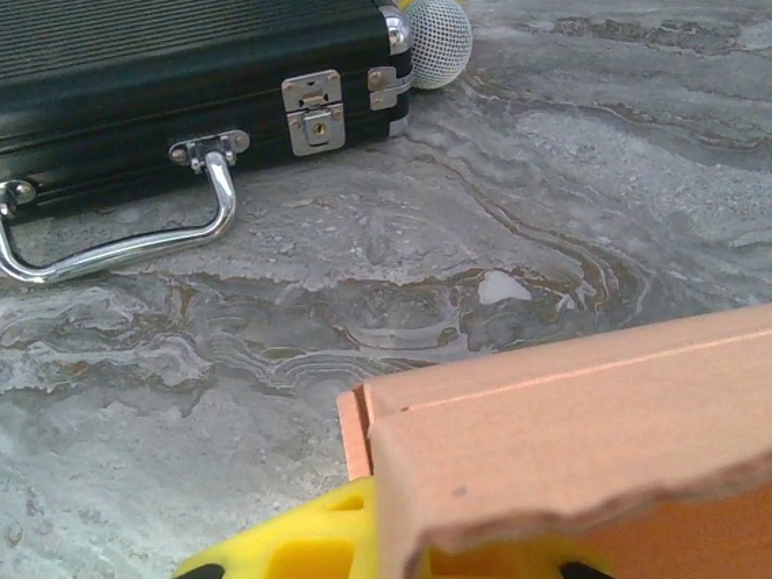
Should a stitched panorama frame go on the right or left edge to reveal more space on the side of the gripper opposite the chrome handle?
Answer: right
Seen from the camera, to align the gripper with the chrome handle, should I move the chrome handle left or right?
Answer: right
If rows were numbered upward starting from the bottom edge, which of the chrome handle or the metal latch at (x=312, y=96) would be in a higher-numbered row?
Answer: the metal latch
